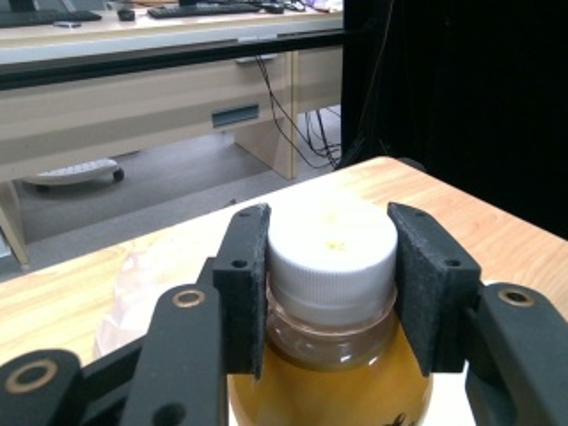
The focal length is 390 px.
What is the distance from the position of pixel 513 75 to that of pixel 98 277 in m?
1.36

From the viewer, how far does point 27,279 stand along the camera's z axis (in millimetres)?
462

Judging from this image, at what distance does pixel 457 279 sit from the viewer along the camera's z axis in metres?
0.07

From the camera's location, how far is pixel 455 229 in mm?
541

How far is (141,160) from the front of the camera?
2109mm

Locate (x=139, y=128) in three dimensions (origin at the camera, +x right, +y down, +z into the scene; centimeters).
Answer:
(-53.4, -31.1, 142.7)

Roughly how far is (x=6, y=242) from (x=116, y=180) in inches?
25.85

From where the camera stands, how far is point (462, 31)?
1348 mm

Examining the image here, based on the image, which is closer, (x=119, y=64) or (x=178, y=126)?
(x=119, y=64)

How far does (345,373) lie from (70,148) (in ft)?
4.86

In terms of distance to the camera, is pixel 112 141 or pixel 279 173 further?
pixel 279 173

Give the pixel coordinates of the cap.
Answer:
(329,244)

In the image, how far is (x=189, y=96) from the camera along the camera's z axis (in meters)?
1.46

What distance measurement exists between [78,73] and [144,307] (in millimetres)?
894

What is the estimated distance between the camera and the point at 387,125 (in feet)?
5.33

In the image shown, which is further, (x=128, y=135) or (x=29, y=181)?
(x=29, y=181)

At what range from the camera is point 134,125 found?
140.9 cm

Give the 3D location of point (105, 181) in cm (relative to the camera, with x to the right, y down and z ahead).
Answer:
(-88.2, -15.3, 191.1)
